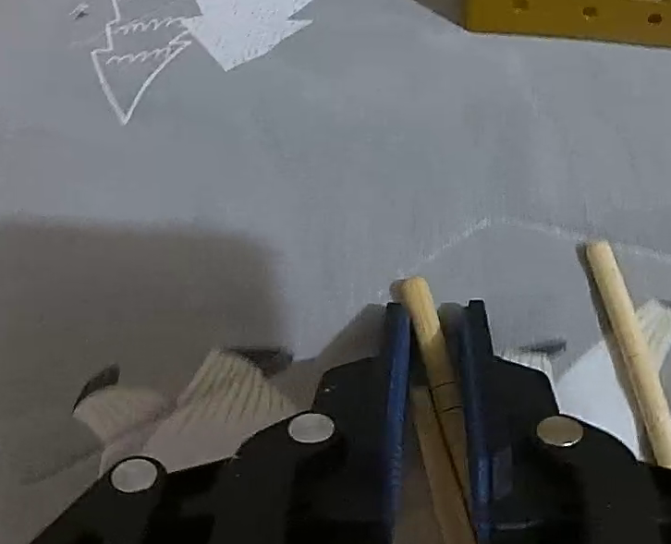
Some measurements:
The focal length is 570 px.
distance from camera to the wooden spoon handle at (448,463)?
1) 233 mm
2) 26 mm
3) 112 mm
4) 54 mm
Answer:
3)
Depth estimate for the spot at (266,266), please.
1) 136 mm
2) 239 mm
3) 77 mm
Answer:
1)
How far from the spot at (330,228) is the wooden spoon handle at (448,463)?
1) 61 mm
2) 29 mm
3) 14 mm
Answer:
1)
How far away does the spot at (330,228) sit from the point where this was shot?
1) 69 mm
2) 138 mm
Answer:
2)
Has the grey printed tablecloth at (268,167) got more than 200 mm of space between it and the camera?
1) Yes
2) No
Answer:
2)
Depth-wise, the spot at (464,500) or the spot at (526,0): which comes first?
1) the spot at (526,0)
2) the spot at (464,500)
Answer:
2)
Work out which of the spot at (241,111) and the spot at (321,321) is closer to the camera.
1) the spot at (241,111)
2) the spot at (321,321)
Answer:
2)
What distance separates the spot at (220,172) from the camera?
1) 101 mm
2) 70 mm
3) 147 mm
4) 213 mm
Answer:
3)
